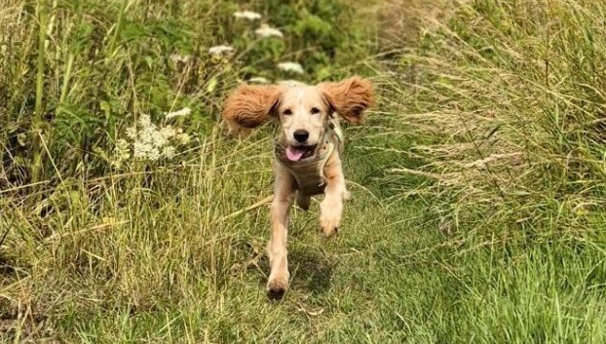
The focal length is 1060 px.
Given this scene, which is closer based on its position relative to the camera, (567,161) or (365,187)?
(567,161)

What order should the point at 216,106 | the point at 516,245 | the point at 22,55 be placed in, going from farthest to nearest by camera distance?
1. the point at 216,106
2. the point at 22,55
3. the point at 516,245

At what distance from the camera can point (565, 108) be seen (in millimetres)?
3884

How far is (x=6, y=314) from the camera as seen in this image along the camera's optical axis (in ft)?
11.1

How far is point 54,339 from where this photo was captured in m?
3.11

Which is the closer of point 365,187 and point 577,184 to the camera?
point 577,184

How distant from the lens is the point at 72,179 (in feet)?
12.4

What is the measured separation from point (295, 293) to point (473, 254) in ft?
2.14

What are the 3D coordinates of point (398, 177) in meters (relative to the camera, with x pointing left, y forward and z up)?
(-0.41, 4.55, -0.03)

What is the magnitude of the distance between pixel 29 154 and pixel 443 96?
1.72 m

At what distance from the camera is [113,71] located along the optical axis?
4.41 m

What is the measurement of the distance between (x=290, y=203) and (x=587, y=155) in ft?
3.88

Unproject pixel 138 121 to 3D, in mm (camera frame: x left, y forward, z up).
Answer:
(639, 4170, 197)

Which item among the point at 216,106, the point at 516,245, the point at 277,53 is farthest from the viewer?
the point at 277,53

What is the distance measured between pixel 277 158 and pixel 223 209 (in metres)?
0.28

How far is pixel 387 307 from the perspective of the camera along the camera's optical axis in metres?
3.43

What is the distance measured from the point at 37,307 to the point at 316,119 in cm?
135

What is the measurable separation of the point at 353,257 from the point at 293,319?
64 cm

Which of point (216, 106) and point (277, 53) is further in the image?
point (277, 53)

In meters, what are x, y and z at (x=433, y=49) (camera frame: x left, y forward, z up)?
(-0.68, 5.55, 0.64)

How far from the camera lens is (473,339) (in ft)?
9.49

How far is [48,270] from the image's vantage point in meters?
3.49

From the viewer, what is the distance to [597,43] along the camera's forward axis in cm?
386
